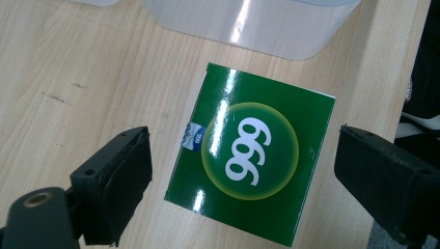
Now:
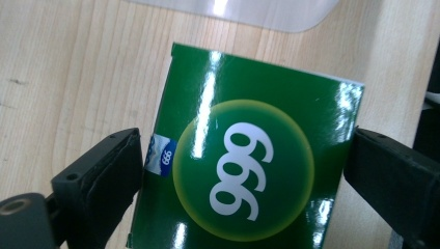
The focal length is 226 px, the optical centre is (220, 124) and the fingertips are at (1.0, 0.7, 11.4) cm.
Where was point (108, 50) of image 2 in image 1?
[150, 65]
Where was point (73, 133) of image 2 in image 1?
[116, 128]
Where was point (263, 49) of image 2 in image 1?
[271, 71]
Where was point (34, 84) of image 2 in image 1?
[91, 88]
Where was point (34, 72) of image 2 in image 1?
[92, 79]
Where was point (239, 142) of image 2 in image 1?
[248, 131]
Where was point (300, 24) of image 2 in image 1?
[301, 54]
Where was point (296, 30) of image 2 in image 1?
[298, 58]
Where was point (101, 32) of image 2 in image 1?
[146, 52]
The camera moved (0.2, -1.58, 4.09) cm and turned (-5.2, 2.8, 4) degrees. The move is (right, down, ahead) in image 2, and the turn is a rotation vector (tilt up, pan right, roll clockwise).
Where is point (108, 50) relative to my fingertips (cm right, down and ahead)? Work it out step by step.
In image 1: (150, 65)
Lens distortion: small
With the camera's turn undone = (150, 65) rotated by (5.2, -2.8, -4) degrees = (131, 47)
Parallax in x = 131 − 108 = 23 px
Pixels from centre = 131 − 220 = -89 px
Depth = (focal length × move right − pixels from centre × move ahead) ÷ parallax = (226 × 0.2 − (-89) × 4.09) ÷ 23 = (45.2 − (-364.01)) ÷ 23 = 409.21 ÷ 23 = 17.8 cm
Right of the camera = (x − centre x) × depth ÷ focal length = (108 − 220) × 17.8 ÷ 226 = -8.8 cm
Down from the camera = (y − centre y) × depth ÷ focal length = (50 − 124) × 17.8 ÷ 226 = -5.8 cm
Offset = (right, down, depth) − fingertips = (-8.8, -5.8, 17.8) − (1.0, 0.7, 11.4) = (-9.8, -6.5, 6.4) cm
Between the fingers? no
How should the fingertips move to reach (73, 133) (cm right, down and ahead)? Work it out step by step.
In image 1: (116, 128)
Lens distortion: small
With the camera's turn undone = (116, 128) rotated by (5.2, -2.8, -4) degrees = (102, 115)
Parallax in x = 102 − 73 = 29 px
Pixels from centre = 102 − 220 = -118 px
Depth = (focal length × move right − pixels from centre × move ahead) ÷ parallax = (226 × 0.2 − (-118) × 4.09) ÷ 29 = (45.2 − (-482.62)) ÷ 29 = 527.82 ÷ 29 = 18.2 cm
Right of the camera ≈ -12.0 cm
Down from the camera ≈ 0.7 cm
Offset = (right, down, depth) − fingertips = (-12.0, 0.7, 18.2) − (1.0, 0.7, 11.4) = (-13.0, 0.0, 6.8) cm
Between the fingers? no
